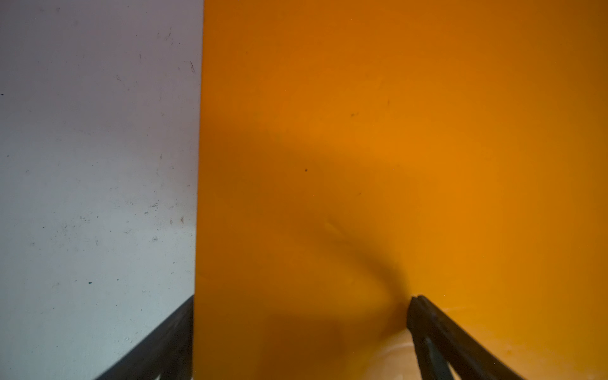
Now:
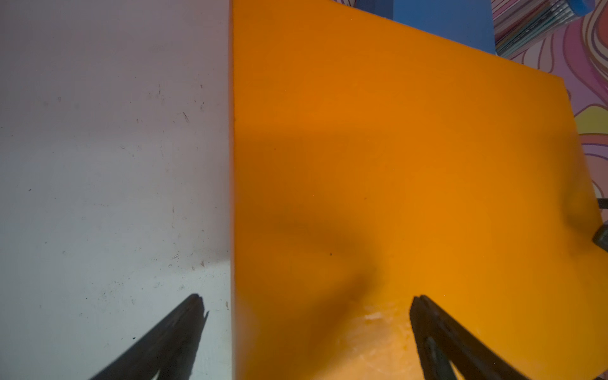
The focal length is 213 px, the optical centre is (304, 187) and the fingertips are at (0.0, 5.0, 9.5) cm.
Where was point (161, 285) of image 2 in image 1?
[132, 232]
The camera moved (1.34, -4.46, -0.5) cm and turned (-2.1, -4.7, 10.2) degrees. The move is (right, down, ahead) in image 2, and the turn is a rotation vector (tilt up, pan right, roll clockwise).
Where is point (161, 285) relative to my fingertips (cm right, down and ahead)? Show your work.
Match in image 1: (132, 232)
Lens distortion: small, but non-square pixels can throw off triangulation
Estimated depth ≈ 27.3 cm
Right of the camera ≈ -18.5 cm
Down from the camera ≈ 11.9 cm
From the fingertips = (right, down, depth) − fingertips = (-18.5, 11.9, 27.3) − (0.0, 5.0, 9.5) = (-18.5, 6.9, 17.8) cm
Between the fingers? no
